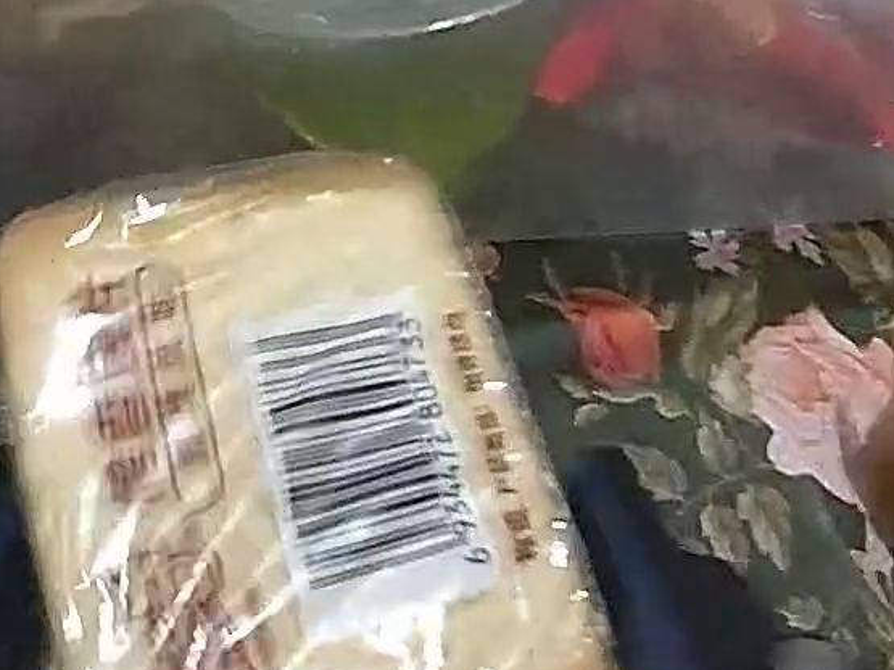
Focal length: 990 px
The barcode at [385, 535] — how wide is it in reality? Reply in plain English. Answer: About 2.0 cm across.
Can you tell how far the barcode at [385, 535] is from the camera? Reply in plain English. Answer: Maybe 9.5 cm.
